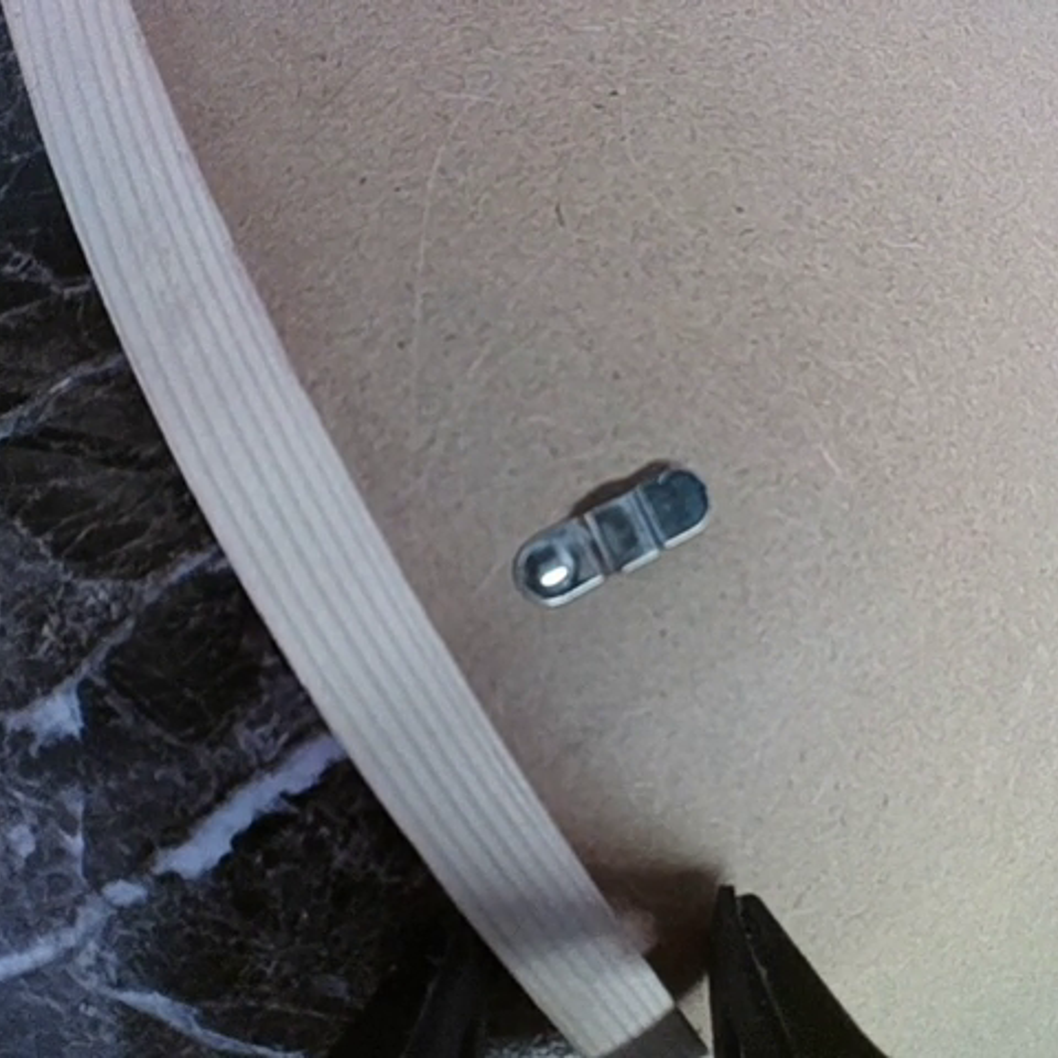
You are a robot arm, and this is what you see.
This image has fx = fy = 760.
Estimate how far from the lens the small metal clip at pixel (x=631, y=527) is. Use mm. Use a full sentence.
The estimated depth of the small metal clip at pixel (x=631, y=527) from the camera is 96 mm.
length the small metal clip at pixel (x=631, y=527) please
Use mm. Use a full sentence.
The longest side of the small metal clip at pixel (x=631, y=527) is approximately 28 mm.
